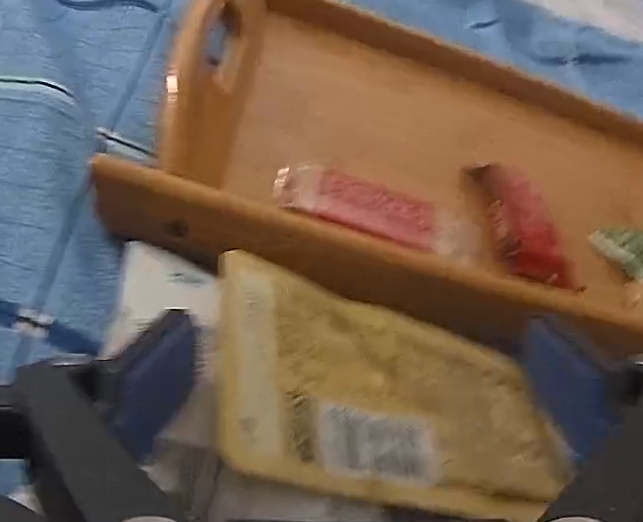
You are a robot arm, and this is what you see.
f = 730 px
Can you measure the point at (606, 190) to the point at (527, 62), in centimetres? 19.4 centimetres
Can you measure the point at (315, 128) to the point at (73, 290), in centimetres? 16.0 centimetres
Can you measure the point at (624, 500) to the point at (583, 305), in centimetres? 19.8 centimetres
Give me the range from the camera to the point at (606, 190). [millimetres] I'd estimate 398 millimetres.
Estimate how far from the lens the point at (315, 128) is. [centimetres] The depth is 33.2 centimetres.
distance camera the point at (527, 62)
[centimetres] It's roughly 55.1 centimetres from the lens.
